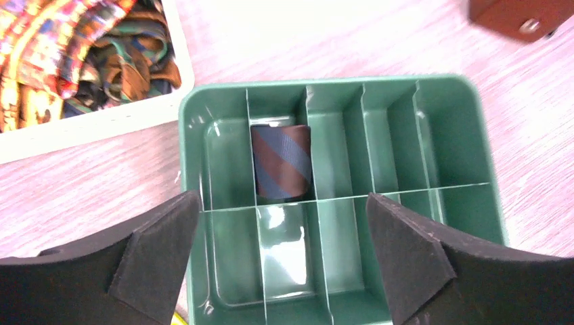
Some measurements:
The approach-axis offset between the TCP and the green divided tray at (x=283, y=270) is 4.0 cm.
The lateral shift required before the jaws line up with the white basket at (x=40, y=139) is 23.7 cm left.
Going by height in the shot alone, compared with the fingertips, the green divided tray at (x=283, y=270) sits lower.
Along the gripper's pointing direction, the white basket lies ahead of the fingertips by 11.9 cm.
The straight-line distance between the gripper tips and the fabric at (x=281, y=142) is 11.6 cm.
